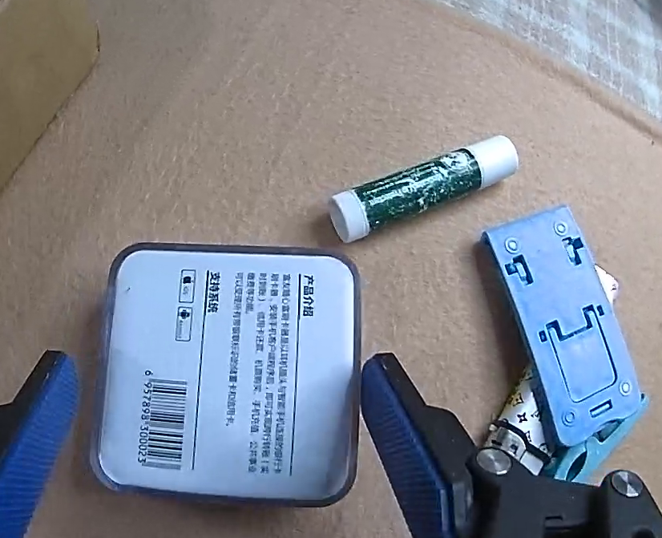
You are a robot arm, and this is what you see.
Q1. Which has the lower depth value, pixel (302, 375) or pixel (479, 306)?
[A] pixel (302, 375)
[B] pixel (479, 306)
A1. [A]

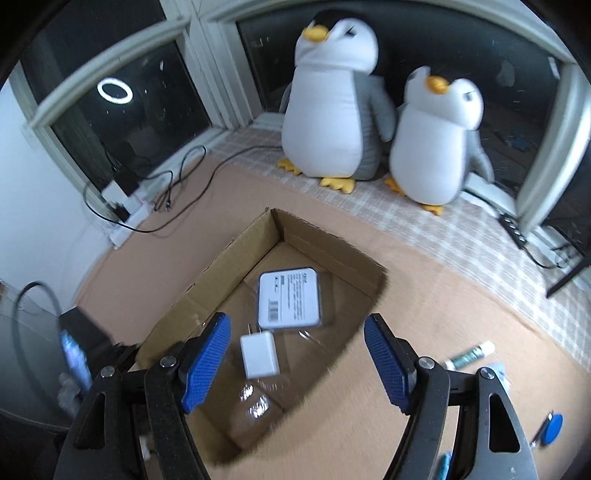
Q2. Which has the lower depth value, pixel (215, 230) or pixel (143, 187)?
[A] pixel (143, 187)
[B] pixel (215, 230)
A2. [B]

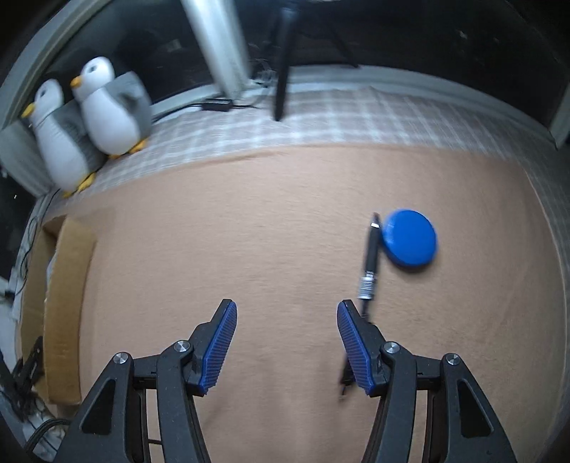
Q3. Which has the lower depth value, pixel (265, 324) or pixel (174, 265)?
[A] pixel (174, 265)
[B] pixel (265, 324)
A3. [B]

